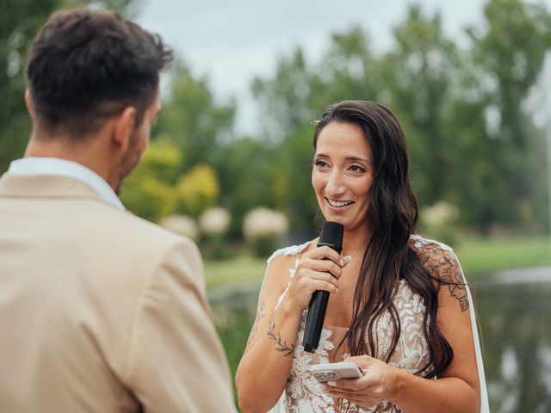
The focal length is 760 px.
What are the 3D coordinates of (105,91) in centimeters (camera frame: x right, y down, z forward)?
(-37, -25, 166)

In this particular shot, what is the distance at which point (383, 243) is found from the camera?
3.07 meters

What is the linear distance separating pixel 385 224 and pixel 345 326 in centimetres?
44

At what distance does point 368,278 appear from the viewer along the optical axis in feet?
9.98

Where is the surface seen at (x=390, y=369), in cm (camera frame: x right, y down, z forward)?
(40, 57, 267)

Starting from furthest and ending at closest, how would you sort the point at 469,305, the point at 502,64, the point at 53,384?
the point at 502,64, the point at 469,305, the point at 53,384

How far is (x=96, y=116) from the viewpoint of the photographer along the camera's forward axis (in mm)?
1662

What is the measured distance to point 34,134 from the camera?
1.71m

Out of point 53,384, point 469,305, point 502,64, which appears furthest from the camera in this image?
point 502,64

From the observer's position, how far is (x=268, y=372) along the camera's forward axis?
113 inches

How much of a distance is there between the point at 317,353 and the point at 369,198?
0.65 m

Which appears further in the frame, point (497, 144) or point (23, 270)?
point (497, 144)

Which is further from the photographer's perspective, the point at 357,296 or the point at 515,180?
the point at 515,180

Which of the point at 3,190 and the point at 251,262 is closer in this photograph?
the point at 3,190

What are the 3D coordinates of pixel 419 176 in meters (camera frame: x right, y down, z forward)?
(6.98, -1.44, 36.97)

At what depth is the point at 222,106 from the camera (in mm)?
48719

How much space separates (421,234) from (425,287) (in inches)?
14.6

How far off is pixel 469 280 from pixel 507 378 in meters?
7.11

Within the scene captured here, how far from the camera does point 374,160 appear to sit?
2.99 metres

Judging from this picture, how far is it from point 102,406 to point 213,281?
2775 centimetres

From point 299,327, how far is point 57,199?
4.90 feet

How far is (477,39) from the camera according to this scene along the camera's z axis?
33.6 meters

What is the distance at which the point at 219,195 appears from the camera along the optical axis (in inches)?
1889
